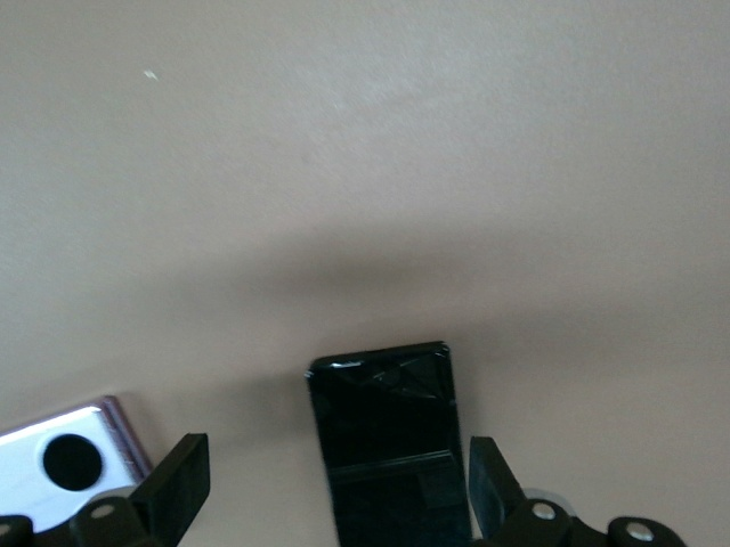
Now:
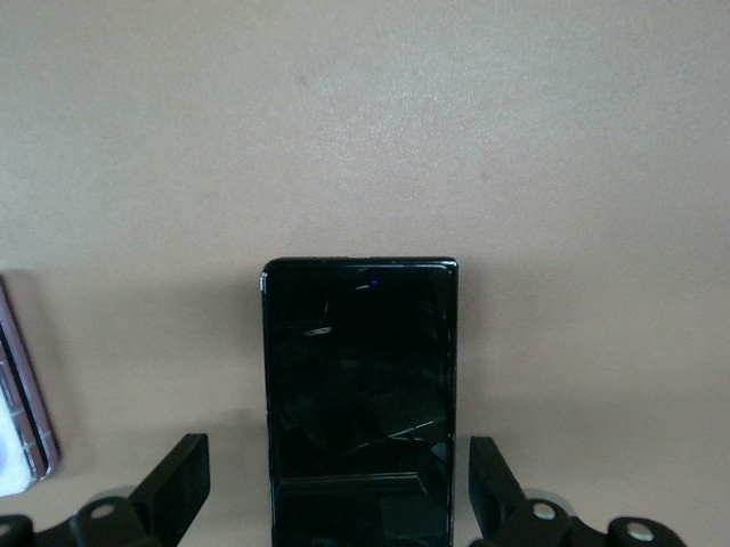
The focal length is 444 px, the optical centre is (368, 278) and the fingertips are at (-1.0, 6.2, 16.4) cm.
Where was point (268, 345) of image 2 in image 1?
[319, 420]
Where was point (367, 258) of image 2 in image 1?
[381, 352]
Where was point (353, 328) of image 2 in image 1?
[378, 404]
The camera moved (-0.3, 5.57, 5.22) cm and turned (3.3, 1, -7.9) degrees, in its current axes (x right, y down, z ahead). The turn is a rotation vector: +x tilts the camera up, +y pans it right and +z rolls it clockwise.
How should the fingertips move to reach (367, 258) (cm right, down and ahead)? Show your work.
Same point in image 1: (381, 352)
Lens distortion: small
Without the rotation = (381, 352) rotated by (-3.3, -1, 7.9) degrees = (361, 379)
Shift in y = 379 − 258 = 121 px
Pixels from centre = 379 − 278 = 101 px
Depth = (focal length × move down − pixels from centre × move ahead) ÷ shift = (444 × 5.57 − 101 × 5.22) ÷ 121 = (2473.08 − 527.22) ÷ 121 = 1945.86 ÷ 121 = 16.1 cm
Right of the camera = (x − centre x) × depth ÷ focal length = (367 − 368) × 16.1 ÷ 444 = 0.0 cm
Down from the camera = (y − centre y) × depth ÷ focal length = (258 − 278) × 16.1 ÷ 444 = -0.7 cm
Offset = (right, down, depth) − fingertips = (0.0, -0.7, 16.1) − (-1.0, 6.2, 16.4) = (1.0, -6.9, -0.3) cm
Between the fingers? no
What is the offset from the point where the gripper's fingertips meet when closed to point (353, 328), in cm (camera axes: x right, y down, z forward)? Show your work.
Same point in image 1: (378, 404)
Lens distortion: small
Without the rotation = (378, 404) rotated by (-3.3, -1, 7.9) degrees = (351, 432)
Shift in y = 432 − 328 = 104 px
Pixels from centre = 432 − 278 = 154 px
Depth = (focal length × move down − pixels from centre × move ahead) ÷ shift = (444 × 5.57 − 154 × 5.22) ÷ 104 = (2473.08 − 803.88) ÷ 104 = 1669.2 ÷ 104 = 16.1 cm
Right of the camera = (x − centre x) × depth ÷ focal length = (353 − 368) × 16.1 ÷ 444 = -0.5 cm
Down from the camera = (y − centre y) × depth ÷ focal length = (328 − 278) × 16.1 ÷ 444 = 1.8 cm
Offset = (right, down, depth) − fingertips = (-0.5, 1.8, 16.1) − (-1.0, 6.2, 16.4) = (0.5, -4.4, -0.3) cm
Between the fingers? no
